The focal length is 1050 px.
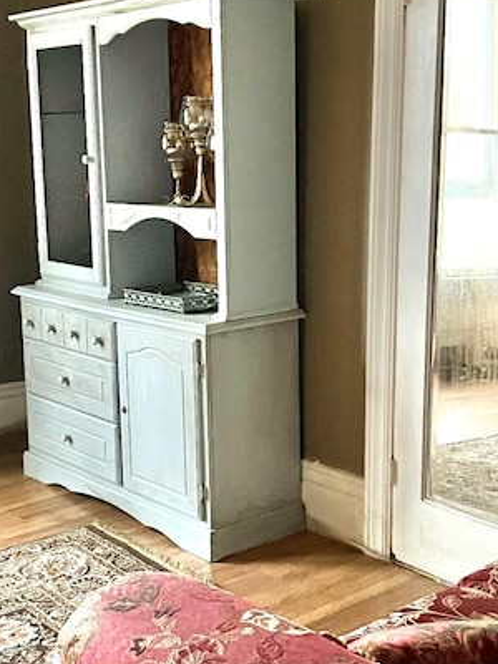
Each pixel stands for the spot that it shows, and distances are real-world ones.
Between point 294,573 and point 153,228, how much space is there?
4.45 ft

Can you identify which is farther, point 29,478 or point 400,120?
point 29,478

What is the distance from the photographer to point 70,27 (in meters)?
3.68

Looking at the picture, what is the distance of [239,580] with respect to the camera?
3221 mm

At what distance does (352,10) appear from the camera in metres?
3.20

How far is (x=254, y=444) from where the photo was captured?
11.3 ft

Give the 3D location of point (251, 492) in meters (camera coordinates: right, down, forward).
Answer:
(0.01, 0.53, 3.46)

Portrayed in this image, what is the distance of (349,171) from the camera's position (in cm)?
328

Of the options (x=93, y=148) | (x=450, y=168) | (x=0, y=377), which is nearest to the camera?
(x=450, y=168)

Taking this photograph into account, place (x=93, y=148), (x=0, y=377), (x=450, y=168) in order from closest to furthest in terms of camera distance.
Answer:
(x=450, y=168)
(x=93, y=148)
(x=0, y=377)

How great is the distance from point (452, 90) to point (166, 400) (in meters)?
1.32

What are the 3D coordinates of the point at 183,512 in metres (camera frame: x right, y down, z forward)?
(-0.22, 0.59, 3.44)

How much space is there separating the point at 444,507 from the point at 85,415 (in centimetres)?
137

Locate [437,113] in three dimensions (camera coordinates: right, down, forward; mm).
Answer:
(531, -617, 2985)

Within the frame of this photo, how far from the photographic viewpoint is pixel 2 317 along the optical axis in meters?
4.70

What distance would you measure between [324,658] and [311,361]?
2.34m

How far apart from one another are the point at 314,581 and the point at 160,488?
634 mm

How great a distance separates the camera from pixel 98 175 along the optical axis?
3660 millimetres

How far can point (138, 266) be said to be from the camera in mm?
3800

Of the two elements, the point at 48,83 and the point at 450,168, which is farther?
the point at 48,83

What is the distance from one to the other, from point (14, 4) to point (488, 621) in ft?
12.8

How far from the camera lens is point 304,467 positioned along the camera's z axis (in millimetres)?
3591
